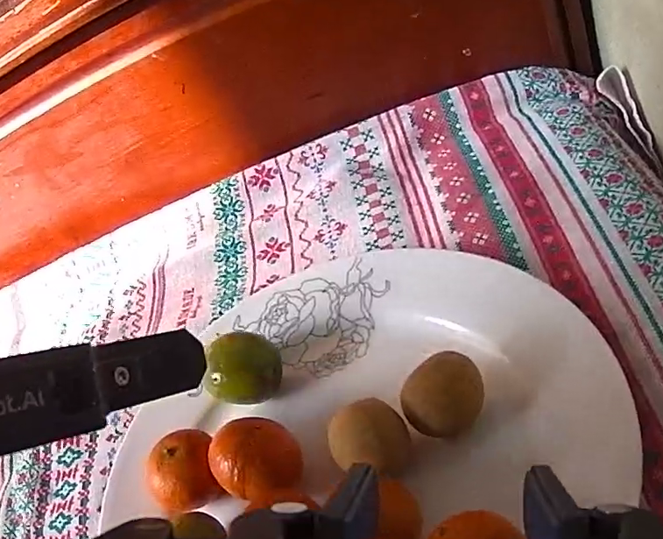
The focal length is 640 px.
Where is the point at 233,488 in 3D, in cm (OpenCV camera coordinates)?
(-3.6, 7.5, 21.7)

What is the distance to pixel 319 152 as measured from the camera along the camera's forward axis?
367 mm

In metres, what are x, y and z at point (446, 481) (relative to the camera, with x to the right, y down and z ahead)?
(0.037, 0.070, 0.206)

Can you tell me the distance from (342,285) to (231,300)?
66 millimetres

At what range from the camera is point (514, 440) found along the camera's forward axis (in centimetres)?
20.5

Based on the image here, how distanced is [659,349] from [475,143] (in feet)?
0.547

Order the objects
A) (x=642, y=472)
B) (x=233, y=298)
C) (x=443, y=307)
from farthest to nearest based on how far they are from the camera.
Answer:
1. (x=233, y=298)
2. (x=443, y=307)
3. (x=642, y=472)

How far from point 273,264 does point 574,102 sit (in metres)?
0.180

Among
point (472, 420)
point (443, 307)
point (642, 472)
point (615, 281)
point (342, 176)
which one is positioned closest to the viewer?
point (642, 472)

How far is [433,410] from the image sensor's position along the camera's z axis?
20.7 centimetres

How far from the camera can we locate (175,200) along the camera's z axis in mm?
404

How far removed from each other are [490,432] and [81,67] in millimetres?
293

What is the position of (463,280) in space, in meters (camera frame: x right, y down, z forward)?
(0.052, 0.004, 0.255)

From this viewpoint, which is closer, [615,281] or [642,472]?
[642,472]

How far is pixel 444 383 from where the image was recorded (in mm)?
207

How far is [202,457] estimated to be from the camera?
9.04 inches

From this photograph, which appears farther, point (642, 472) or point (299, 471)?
point (299, 471)

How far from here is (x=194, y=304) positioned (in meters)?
0.334

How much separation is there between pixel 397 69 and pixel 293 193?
8.9 cm

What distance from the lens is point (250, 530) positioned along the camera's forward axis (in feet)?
0.283

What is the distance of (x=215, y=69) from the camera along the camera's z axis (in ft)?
1.143

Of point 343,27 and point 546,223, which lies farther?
point 343,27

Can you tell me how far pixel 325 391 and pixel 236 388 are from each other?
0.036m
